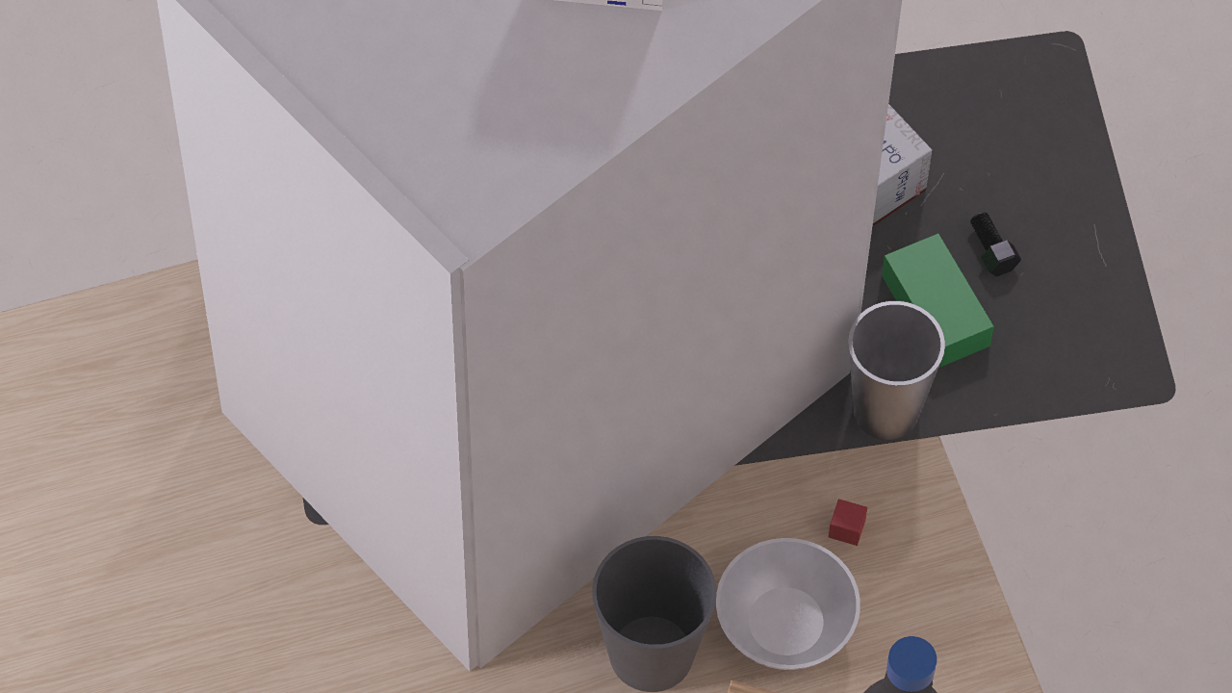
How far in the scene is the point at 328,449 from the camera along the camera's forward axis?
293.4 centimetres

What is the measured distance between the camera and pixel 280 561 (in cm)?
304.3

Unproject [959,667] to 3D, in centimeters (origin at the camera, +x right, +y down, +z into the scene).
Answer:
(25.7, 24.0, 300.7)

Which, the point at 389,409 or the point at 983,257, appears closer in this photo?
the point at 389,409

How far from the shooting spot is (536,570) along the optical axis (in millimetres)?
2940

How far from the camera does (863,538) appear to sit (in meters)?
3.06

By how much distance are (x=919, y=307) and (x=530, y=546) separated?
364mm

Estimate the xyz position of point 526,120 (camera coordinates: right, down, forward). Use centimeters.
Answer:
(-5.6, -14.2, 253.6)

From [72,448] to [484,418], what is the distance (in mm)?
533

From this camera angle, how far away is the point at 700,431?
117.34 inches

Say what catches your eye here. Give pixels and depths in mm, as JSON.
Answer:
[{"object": "bowl", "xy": [787, 603], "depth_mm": 3026}, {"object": "block", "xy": [939, 295], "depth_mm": 3124}]

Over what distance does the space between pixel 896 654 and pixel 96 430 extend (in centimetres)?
85.0

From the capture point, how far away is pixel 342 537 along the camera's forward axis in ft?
10.01

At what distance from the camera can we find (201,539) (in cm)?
305.1

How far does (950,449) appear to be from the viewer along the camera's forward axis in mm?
4091

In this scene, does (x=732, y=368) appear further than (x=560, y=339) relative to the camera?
Yes

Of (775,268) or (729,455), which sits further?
(729,455)

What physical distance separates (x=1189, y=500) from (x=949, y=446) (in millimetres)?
248
